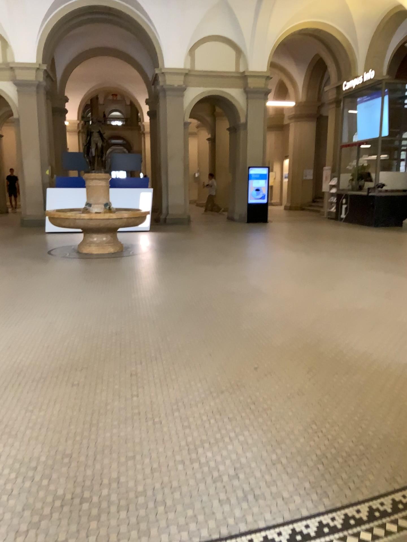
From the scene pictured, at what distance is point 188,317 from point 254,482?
2.54 metres

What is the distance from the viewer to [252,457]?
2283 millimetres

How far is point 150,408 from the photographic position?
2766mm

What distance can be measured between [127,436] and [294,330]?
2.15 m

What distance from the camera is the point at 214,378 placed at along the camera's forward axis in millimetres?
3176

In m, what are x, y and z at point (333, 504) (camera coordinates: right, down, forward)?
(0.55, 1.01, 1.95)

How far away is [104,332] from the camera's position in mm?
4125

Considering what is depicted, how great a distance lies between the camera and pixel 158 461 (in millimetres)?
2250

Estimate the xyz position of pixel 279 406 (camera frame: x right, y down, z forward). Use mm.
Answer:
(464, 844, 2783)

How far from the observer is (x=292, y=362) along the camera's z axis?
3.46 m

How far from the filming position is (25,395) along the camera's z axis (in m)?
2.90

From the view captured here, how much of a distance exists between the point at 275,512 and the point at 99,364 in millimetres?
1893

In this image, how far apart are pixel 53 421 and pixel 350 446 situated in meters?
1.65

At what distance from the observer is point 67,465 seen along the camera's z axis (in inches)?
87.1

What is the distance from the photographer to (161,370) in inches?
130

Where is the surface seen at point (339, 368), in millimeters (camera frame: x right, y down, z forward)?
(994, 731, 3338)

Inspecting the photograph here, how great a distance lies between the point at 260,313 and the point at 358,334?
3.32 feet
